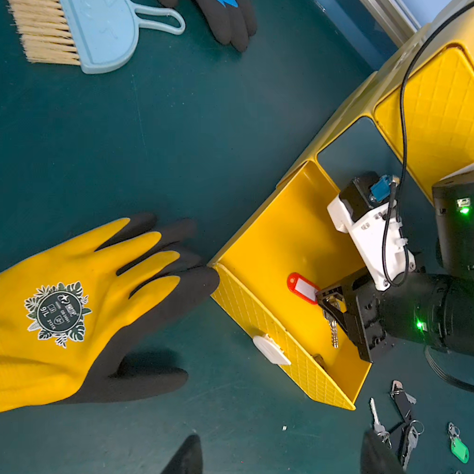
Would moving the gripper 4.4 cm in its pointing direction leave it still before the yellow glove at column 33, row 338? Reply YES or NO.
YES
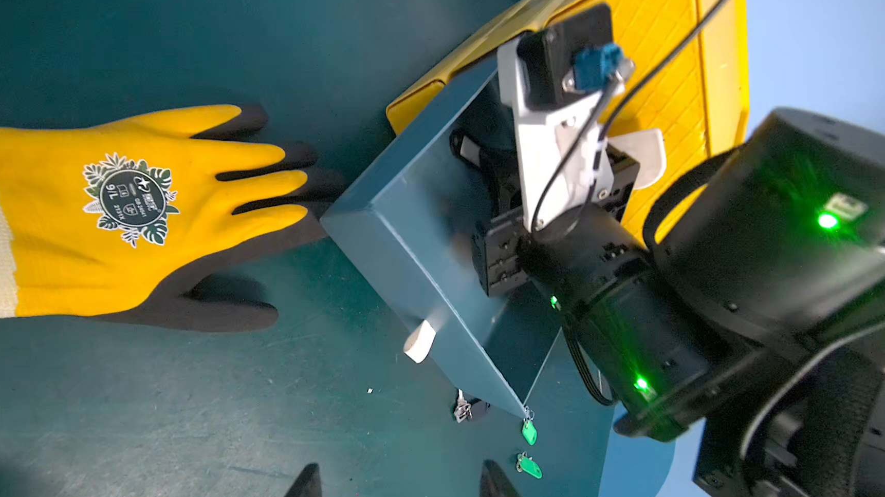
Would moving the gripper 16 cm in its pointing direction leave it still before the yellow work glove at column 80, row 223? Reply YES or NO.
NO
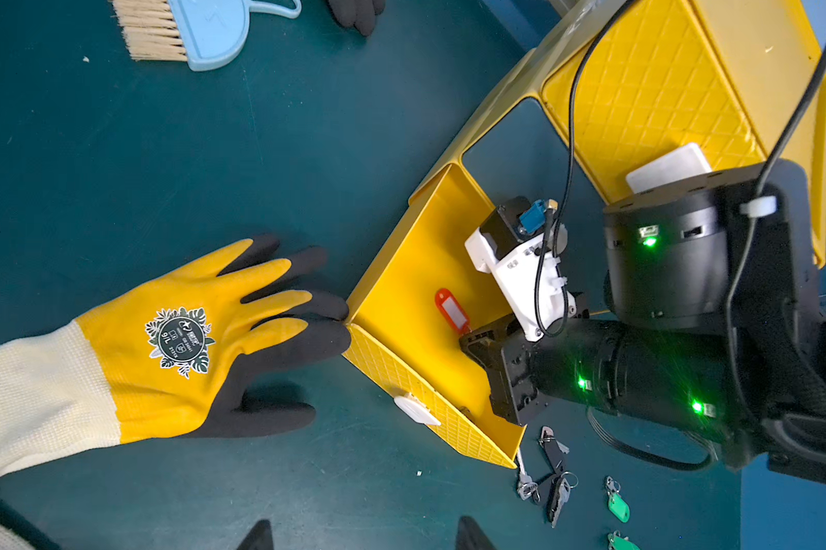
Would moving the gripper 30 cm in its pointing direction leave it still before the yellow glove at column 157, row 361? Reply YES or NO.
NO
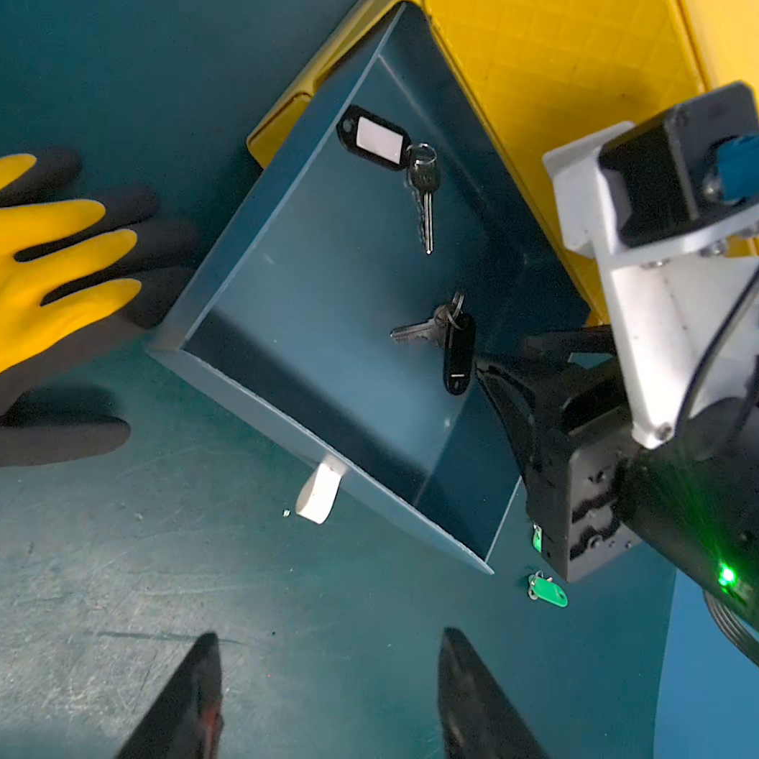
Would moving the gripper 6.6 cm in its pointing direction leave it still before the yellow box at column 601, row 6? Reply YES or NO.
YES
